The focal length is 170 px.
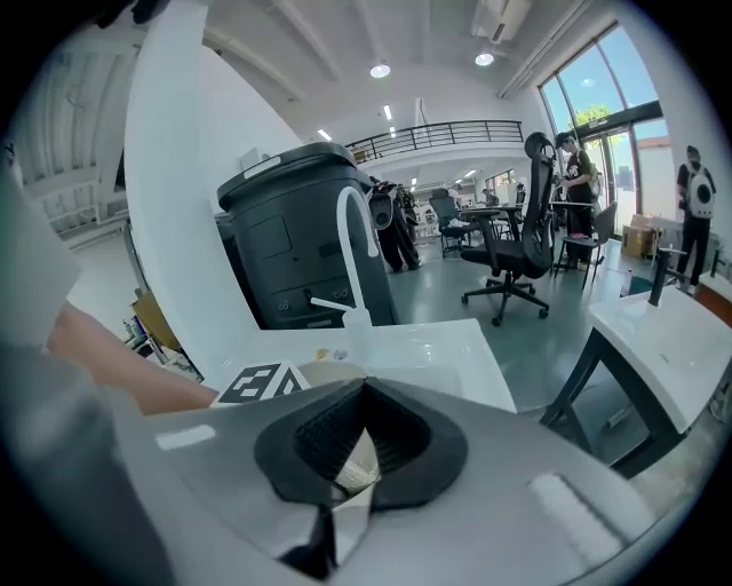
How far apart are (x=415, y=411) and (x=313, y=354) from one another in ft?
1.312

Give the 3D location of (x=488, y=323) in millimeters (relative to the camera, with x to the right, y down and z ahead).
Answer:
(847, 204, 1037)

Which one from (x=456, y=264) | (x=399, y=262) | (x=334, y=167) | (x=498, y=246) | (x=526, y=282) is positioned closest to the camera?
(x=334, y=167)

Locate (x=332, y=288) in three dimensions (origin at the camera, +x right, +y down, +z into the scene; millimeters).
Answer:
(-118, -17, 592)

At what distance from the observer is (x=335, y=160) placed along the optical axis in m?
0.452

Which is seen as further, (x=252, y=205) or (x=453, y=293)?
(x=453, y=293)

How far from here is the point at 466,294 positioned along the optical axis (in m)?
1.326

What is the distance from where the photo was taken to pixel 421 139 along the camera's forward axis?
13.236 ft

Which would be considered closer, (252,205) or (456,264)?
(252,205)

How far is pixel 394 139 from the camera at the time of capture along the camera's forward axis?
412.5cm

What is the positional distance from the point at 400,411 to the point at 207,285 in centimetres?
61.9

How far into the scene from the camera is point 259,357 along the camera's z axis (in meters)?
0.440

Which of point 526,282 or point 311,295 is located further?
point 526,282

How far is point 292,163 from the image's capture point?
0.397m

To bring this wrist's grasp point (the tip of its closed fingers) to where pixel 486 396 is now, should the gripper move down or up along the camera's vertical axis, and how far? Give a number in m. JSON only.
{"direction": "down", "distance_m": 0.107}

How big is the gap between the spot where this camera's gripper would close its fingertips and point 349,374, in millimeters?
266

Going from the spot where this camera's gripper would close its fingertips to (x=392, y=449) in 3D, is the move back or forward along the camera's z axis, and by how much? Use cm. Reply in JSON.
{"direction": "back", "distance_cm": 3.1}

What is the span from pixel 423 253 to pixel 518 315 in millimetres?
2364

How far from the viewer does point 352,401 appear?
87mm

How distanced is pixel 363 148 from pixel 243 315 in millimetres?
5918

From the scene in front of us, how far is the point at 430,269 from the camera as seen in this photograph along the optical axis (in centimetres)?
234.0

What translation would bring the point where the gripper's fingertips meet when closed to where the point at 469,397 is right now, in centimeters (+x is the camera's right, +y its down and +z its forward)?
(17.3, 11.4, 12.2)

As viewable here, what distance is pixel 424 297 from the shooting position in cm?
167.3

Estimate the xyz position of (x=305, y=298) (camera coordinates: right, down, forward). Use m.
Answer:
(-0.217, 0.016, 0.600)

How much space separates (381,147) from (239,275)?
224.44 inches

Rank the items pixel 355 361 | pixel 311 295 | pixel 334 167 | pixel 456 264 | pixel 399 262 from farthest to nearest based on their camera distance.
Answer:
1. pixel 399 262
2. pixel 456 264
3. pixel 311 295
4. pixel 334 167
5. pixel 355 361

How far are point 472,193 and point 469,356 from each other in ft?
20.652
